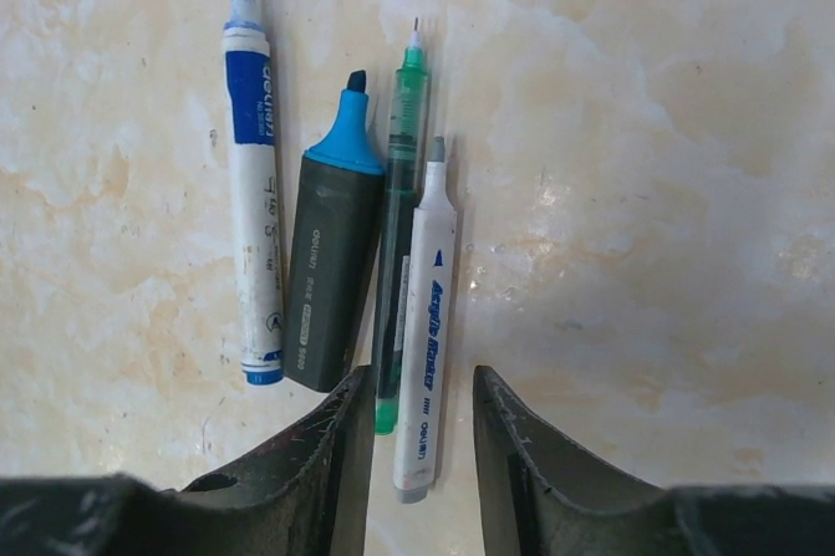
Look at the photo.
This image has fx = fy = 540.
Sanity check: how long is the white pen seen at x=429, y=295 really in centimeters? 11.2
Quick check: width of the white pen seen at x=429, y=295 in centimeters? 1.3
need distance the thin green pen seen at x=411, y=75 to the white pen seen at x=429, y=295
Give it in centimeters. 6.2
